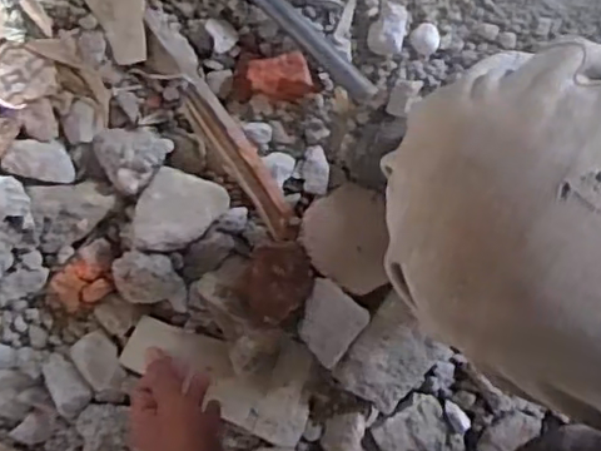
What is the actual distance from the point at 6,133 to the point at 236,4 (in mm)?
248

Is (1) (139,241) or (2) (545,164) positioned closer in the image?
(2) (545,164)

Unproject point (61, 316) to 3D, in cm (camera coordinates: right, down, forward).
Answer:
(-23.8, 9.1, 75.4)

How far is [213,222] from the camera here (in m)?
0.709

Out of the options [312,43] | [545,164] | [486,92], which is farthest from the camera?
[312,43]

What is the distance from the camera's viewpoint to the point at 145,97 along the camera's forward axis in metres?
0.724

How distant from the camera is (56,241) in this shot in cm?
73.8

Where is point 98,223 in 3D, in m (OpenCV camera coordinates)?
(-0.195, -0.002, 0.730)

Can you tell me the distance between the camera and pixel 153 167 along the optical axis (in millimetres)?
712

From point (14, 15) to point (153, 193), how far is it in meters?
0.212

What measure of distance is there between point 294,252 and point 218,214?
0.080 metres

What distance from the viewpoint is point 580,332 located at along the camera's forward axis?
0.902 ft

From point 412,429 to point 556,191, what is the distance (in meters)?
0.517

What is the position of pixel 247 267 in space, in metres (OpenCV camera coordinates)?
(-0.050, 0.039, 0.705)

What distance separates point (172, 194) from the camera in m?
0.699

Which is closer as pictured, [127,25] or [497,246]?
[497,246]

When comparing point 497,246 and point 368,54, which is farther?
point 368,54

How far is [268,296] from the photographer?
702 millimetres

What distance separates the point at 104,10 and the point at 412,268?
519mm

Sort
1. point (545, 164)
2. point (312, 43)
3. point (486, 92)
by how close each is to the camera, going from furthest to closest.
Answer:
point (312, 43), point (486, 92), point (545, 164)

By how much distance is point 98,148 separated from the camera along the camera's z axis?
28.50 inches

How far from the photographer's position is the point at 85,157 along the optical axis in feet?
2.417

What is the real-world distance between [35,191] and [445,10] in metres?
0.417
